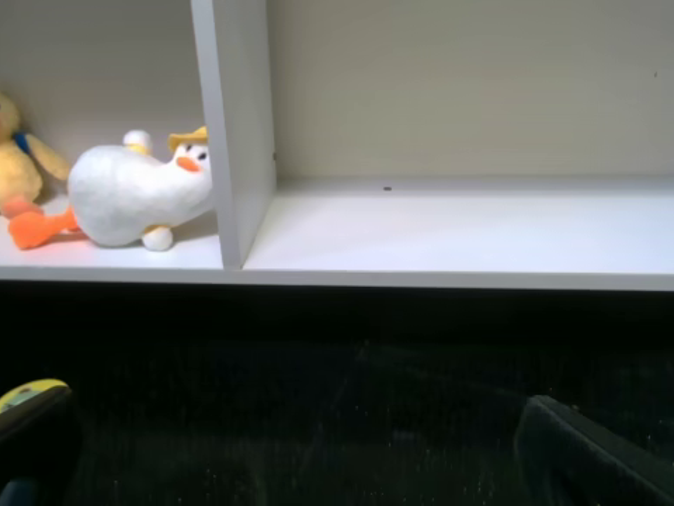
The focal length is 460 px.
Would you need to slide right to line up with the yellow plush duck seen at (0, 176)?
no
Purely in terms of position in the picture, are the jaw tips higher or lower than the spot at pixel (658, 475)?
higher
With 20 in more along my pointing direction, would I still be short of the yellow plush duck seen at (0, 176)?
no
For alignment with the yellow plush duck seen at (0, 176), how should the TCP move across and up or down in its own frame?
10.4 in to the left, 2.1 in down
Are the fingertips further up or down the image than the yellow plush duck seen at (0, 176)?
down
